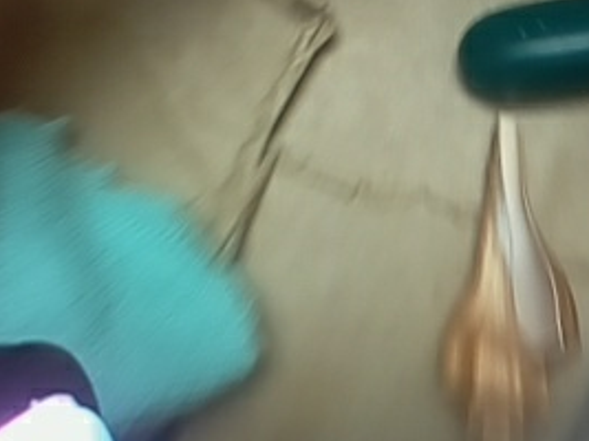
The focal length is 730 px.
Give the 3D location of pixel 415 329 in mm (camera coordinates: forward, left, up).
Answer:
(193, -32, -29)

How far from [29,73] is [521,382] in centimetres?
15.6

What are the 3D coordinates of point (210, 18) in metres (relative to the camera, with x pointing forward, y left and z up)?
(0.197, 0.023, 0.055)

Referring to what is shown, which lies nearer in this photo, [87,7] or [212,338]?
[212,338]

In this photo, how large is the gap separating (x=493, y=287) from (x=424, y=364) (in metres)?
0.030

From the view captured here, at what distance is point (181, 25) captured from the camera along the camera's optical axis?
0.199 meters

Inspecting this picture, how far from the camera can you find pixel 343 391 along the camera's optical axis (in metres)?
0.195

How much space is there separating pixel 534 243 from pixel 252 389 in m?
0.083

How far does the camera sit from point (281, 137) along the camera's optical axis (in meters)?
0.198

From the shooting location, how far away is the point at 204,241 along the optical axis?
0.194 metres

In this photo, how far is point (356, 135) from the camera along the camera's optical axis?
7.72 inches

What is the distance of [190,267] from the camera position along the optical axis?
0.178m

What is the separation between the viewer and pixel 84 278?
16.9 centimetres

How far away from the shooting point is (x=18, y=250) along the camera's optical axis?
166mm

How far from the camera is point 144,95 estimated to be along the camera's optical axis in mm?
202

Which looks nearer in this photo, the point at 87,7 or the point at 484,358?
the point at 484,358

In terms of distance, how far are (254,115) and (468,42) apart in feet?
0.196

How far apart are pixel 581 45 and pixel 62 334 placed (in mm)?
135

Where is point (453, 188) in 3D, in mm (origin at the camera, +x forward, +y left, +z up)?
(193, -42, 8)

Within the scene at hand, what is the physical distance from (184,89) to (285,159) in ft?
0.112
